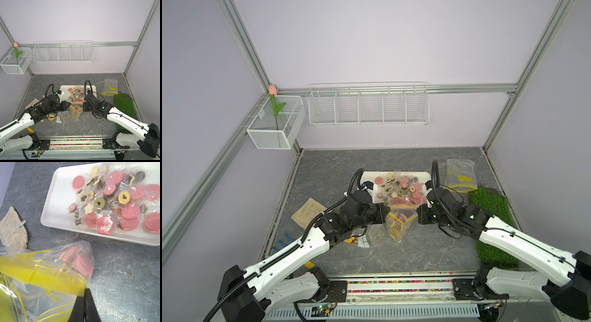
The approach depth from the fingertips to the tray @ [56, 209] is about 31.0 cm.
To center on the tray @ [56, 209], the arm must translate left.
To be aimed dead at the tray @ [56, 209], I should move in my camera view up.
